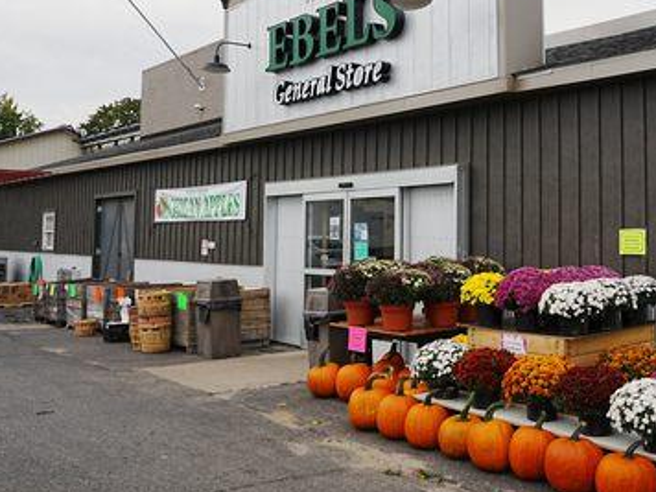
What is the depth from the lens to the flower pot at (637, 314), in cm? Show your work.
Edges: (621, 317), (651, 313)
Physical size parallel to the image plane ≈ 25.6 cm
Apparent size = √((651 − 621)² + (317 − 313)²) = 30 px
Focal length ≈ 780 px
Depth = focal length × physical size ÷ apparent size = 780 × 25.6 ÷ 30 = 665.6 cm
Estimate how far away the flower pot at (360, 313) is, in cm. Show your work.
Edges: (344, 313), (374, 313)
Physical size parallel to the image plane ≈ 29.1 cm
Apparent size = 374 − 344 = 30 px
Depth = focal length × physical size ÷ apparent size = 780 × 29.1 ÷ 30 = 756.6 cm
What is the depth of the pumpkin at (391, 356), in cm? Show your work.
Edges: (372, 365), (406, 365)
Physical size parallel to the image plane ≈ 32.5 cm
Apparent size = 406 − 372 = 34 px
Depth = focal length × physical size ÷ apparent size = 780 × 32.5 ÷ 34 = 745.6 cm
